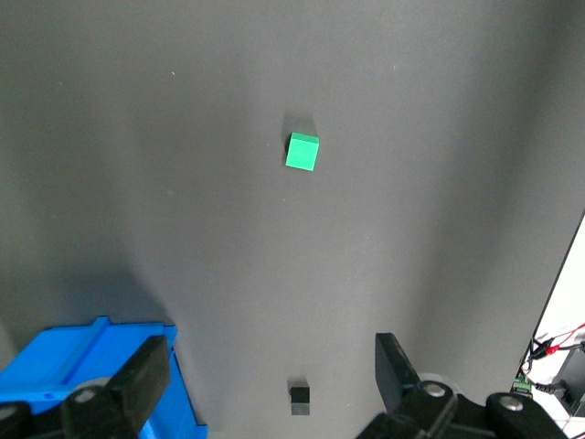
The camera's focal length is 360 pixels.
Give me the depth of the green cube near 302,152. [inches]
17.1 in
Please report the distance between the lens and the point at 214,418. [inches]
28.3 in
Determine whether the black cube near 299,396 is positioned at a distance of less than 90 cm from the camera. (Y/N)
Y
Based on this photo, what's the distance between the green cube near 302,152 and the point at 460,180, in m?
0.218 m
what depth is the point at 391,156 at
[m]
0.462 m
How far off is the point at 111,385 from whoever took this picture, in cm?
11.6 cm
